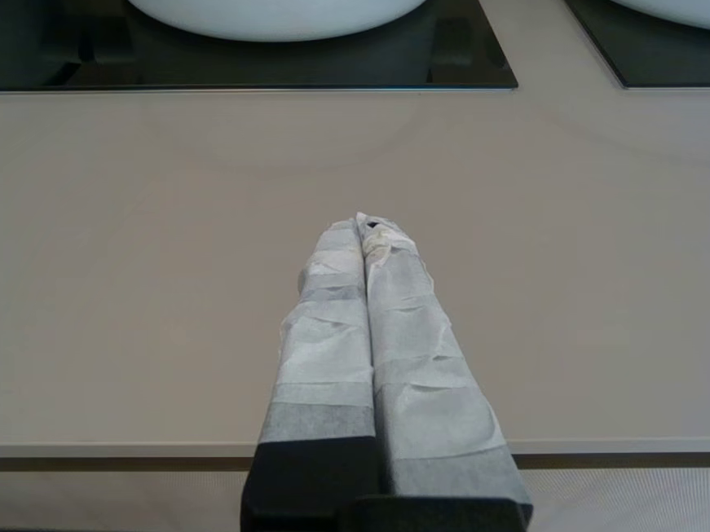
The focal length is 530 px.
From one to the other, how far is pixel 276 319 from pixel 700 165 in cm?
28.7

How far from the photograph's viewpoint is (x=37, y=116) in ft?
1.145

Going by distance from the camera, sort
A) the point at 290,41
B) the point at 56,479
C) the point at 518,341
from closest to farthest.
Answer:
the point at 56,479
the point at 518,341
the point at 290,41

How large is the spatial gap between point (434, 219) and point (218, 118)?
0.166 meters

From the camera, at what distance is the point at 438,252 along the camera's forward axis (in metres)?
0.292

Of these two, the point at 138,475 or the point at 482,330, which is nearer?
the point at 138,475

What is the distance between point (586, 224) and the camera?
1.022 ft

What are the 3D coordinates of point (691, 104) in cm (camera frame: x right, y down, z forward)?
(23.9, -11.5, 38.8)

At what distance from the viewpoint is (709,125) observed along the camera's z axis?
37.4 centimetres

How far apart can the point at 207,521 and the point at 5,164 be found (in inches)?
10.13

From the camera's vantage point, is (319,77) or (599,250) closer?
(599,250)

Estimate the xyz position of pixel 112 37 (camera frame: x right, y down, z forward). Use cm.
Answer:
(-19.9, -18.8, 41.5)

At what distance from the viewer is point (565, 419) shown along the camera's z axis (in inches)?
9.33

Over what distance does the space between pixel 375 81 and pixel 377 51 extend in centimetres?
3.9

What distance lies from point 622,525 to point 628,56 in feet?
1.143

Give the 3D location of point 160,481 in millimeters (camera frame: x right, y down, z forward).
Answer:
(-80, 89, 212)

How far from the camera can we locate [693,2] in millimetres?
428

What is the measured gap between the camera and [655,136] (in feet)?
1.196

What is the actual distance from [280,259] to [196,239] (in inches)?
1.97

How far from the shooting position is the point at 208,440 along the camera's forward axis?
0.220 meters

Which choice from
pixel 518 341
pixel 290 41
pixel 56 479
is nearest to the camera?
pixel 56 479

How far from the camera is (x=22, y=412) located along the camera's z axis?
221mm

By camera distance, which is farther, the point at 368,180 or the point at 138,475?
the point at 368,180
